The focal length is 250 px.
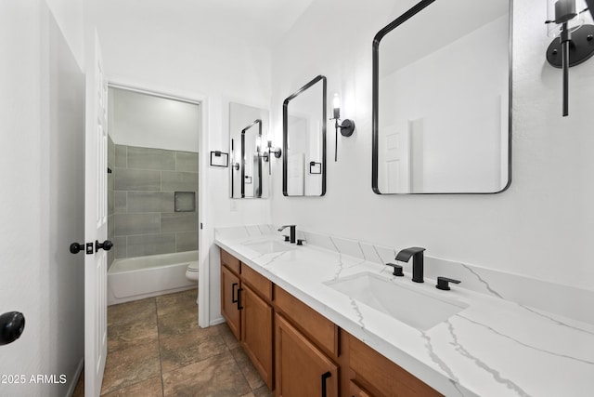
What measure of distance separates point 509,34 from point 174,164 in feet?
12.3

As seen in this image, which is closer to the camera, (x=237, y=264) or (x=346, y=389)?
(x=346, y=389)

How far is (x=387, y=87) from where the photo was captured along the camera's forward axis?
133 centimetres

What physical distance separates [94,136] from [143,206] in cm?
243

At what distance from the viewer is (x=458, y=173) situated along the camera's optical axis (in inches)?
41.0

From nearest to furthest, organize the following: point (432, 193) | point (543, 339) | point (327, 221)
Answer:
point (543, 339) → point (432, 193) → point (327, 221)

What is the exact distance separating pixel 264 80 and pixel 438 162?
1.99m

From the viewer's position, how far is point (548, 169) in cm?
81

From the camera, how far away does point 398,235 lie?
128 cm

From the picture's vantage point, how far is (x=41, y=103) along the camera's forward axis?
1.06 metres

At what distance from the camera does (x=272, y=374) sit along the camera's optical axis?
52.1 inches

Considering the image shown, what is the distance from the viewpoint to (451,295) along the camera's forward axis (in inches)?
37.4

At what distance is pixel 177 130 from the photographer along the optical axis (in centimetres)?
364

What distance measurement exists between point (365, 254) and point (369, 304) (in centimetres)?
33

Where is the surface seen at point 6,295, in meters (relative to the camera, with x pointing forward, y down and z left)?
(0.81, 0.32, 0.95)

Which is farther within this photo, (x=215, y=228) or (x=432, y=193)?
(x=215, y=228)

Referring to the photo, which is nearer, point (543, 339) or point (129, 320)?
point (543, 339)

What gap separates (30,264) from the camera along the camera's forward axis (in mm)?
961

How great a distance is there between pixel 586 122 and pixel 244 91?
2305mm

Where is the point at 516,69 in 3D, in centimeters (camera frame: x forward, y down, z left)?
(88, -46, -78)

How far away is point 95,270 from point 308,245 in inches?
50.2

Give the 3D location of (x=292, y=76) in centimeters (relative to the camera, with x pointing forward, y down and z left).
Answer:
(219, -108, 4)

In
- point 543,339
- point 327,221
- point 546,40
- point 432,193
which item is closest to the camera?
point 543,339
